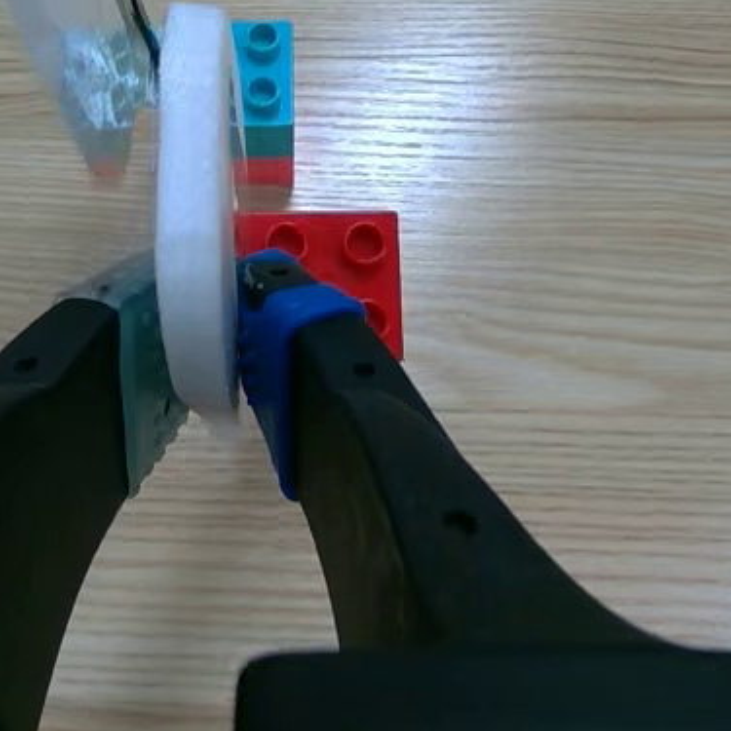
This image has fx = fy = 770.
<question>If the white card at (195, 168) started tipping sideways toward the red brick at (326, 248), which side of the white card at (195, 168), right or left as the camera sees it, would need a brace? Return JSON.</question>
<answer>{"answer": "right"}</answer>
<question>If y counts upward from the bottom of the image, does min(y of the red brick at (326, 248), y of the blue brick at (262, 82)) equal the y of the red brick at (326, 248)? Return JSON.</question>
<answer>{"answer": "yes"}</answer>
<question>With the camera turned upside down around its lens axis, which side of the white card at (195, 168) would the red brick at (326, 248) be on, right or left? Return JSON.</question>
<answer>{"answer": "left"}</answer>
